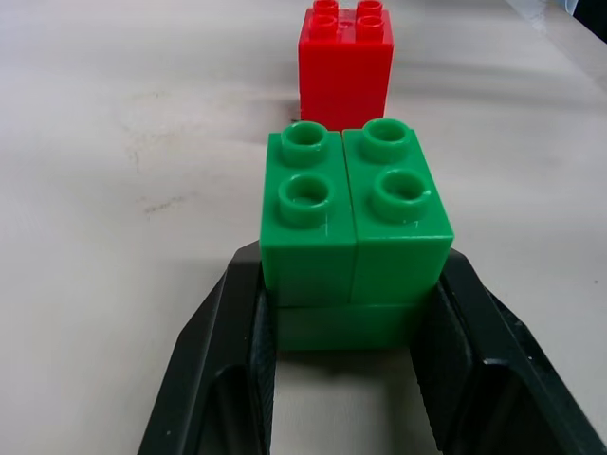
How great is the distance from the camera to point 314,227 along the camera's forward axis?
0.067 m

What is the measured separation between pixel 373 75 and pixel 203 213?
74mm

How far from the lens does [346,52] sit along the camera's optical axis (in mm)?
119

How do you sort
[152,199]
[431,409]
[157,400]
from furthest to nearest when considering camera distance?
[152,199]
[431,409]
[157,400]

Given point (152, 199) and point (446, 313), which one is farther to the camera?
point (152, 199)

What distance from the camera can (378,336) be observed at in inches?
3.31

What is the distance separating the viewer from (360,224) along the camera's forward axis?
6.7 cm

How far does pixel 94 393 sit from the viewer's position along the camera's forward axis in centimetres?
8.1

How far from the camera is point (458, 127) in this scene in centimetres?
15.4

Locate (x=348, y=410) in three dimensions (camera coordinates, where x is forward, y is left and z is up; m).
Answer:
(0.077, -0.009, -0.038)

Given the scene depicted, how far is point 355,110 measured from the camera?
140mm

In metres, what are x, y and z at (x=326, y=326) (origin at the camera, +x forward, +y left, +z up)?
(0.081, -0.005, -0.021)

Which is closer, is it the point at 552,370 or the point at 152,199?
the point at 552,370

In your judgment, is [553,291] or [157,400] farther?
[553,291]

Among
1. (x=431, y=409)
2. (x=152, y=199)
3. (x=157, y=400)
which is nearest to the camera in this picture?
(x=157, y=400)

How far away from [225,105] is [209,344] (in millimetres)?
136

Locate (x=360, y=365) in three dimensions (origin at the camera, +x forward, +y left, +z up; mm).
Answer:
(82, -13, -30)

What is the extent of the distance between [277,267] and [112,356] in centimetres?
4.9

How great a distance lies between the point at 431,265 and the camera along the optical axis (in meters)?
0.068

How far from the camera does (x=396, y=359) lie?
3.27 inches

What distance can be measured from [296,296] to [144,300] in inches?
1.82

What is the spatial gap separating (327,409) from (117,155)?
12.3 cm
